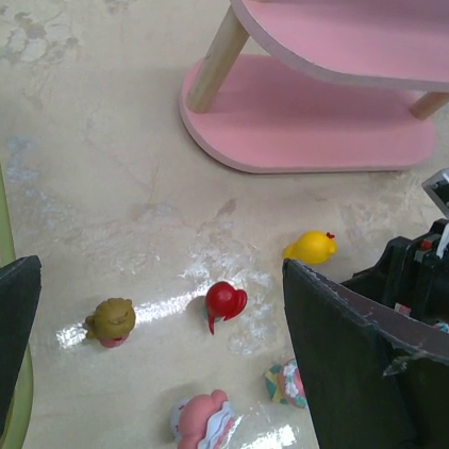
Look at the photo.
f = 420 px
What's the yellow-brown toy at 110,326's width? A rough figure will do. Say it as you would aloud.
four centimetres
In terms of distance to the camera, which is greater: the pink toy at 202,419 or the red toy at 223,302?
the red toy
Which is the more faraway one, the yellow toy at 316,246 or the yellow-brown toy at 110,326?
the yellow toy
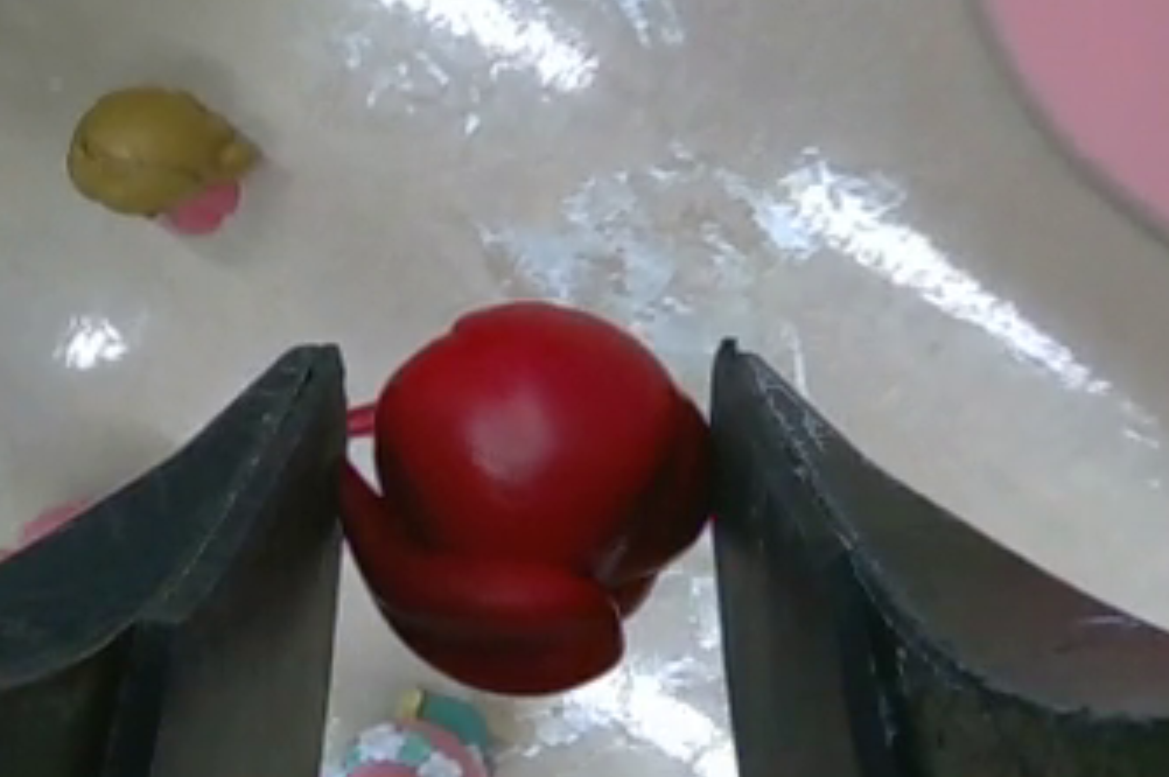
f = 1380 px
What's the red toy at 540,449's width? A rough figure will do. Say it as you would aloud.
four centimetres
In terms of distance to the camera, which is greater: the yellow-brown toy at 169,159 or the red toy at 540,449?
the yellow-brown toy
